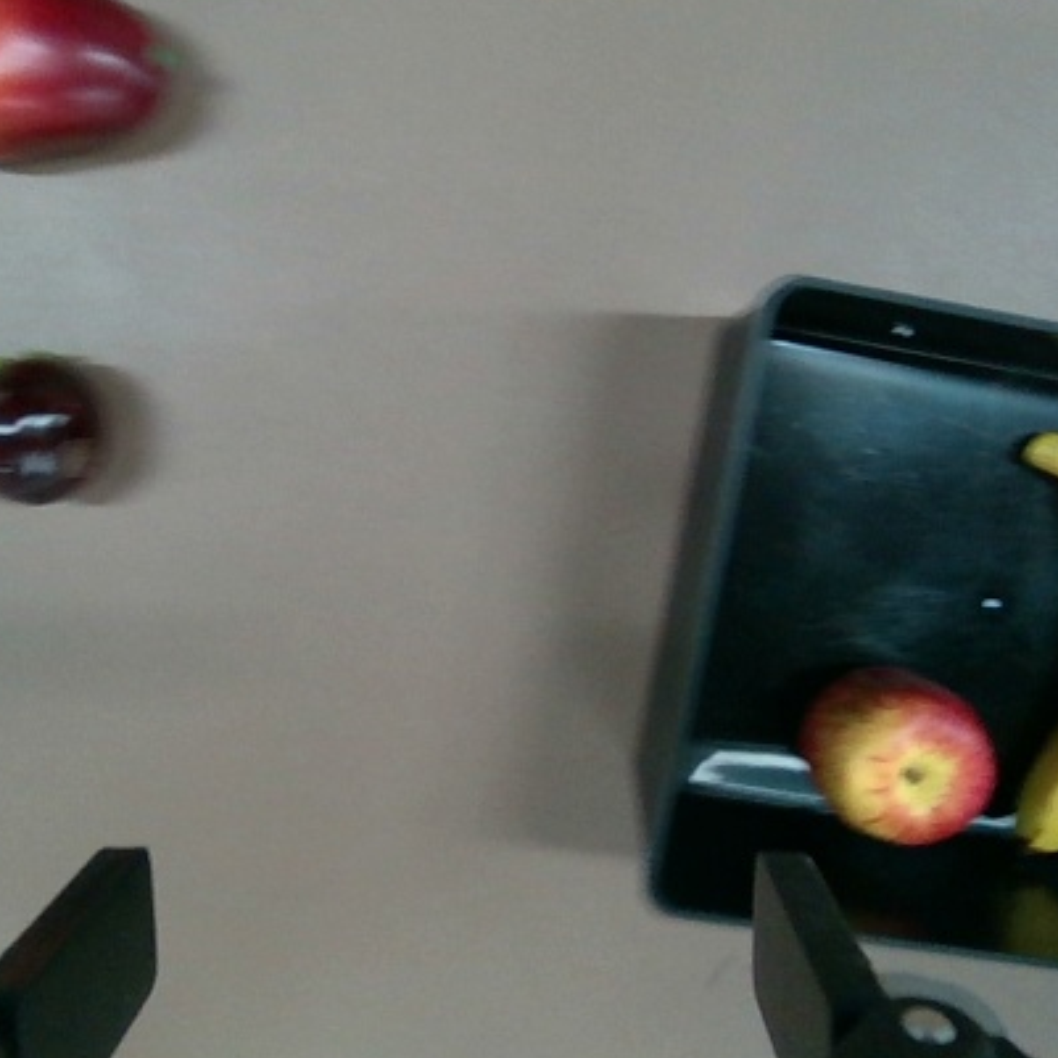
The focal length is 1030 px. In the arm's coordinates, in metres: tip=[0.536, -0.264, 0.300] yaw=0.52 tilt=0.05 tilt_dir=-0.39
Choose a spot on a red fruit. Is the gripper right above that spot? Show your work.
Red fruit: at (14, 62)
Where the gripper would land: (476, 573)
Error right in the picture: about -0.166 m
Error up in the picture: about 0.206 m
Picture right, in the arm's axes = (cos(yaw), sin(yaw)) = (cos(0.52), sin(0.52)) = (0.868, 0.497)
Picture up, in the arm's axes = (-sin(yaw), cos(yaw)) = (-0.497, 0.868)
Move = error right * picture right + error up * picture up = -0.166 * (0.868, 0.497) + 0.206 * (-0.497, 0.868) = (-0.246, 0.096) m
Goal = tip + move = (0.536, -0.264) + (-0.246, 0.096) = (0.290, -0.168) m
Length of the move = sqrt((-0.246)^2 + 0.096^2) = 0.264 m
Lined up (within 0.02 m)? 0.264 >= 0.02, so no
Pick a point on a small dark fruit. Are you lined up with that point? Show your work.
Small dark fruit: at (30, 418)
Where the gripper would land: (476, 573)
Error right in the picture: about -0.175 m
Error up in the picture: about 0.075 m
Picture right, in the arm's axes = (cos(yaw), sin(yaw)) = (cos(0.52), sin(0.52)) = (0.868, 0.497)
Picture up, in the arm's axes = (-sin(yaw), cos(yaw)) = (-0.497, 0.868)
Move = error right * picture right + error up * picture up = -0.175 * (0.868, 0.497) + 0.075 * (-0.497, 0.868) = (-0.189, -0.022) m
Goal = tip + move = (0.536, -0.264) + (-0.189, -0.022) = (0.347, -0.286) m
Length of the move = sqrt((-0.189)^2 + (-0.022)^2) = 0.190 m
Lined up (within 0.02 m)? 0.190 >= 0.02, so no
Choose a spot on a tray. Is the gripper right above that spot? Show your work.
Tray: at (869, 521)
Where the gripper would land: (476, 573)
Error right in the picture: about 0.180 m
Error up in the picture: about 0.020 m
Picture right, in the arm's axes = (cos(yaw), sin(yaw)) = (cos(0.52), sin(0.52)) = (0.868, 0.497)
Picture up, in the arm's axes = (-sin(yaw), cos(yaw)) = (-0.497, 0.868)
Move = error right * picture right + error up * picture up = 0.180 * (0.868, 0.497) + 0.020 * (-0.497, 0.868) = (0.146, 0.107) m
Goal = tip + move = (0.536, -0.264) + (0.146, 0.107) = (0.682, -0.157) m
Length of the move = sqrt(0.146^2 + 0.107^2) = 0.181 m
Lined up (within 0.02 m)? 0.181 >= 0.02, so no
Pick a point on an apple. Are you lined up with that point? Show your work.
Apple: at (898, 753)
Where the gripper would land: (476, 573)
Error right in the picture: about 0.171 m
Error up in the picture: about -0.067 m
Picture right, in the arm's axes = (cos(yaw), sin(yaw)) = (cos(0.52), sin(0.52)) = (0.868, 0.497)
Picture up, in the arm's axes = (-sin(yaw), cos(yaw)) = (-0.497, 0.868)
Move = error right * picture right + error up * picture up = 0.171 * (0.868, 0.497) + (-0.067) * (-0.497, 0.868) = (0.182, 0.027) m
Goal = tip + move = (0.536, -0.264) + (0.182, 0.027) = (0.718, -0.237) m
Length of the move = sqrt(0.182^2 + 0.027^2) = 0.184 m
Lined up (within 0.02 m)? 0.184 >= 0.02, so no
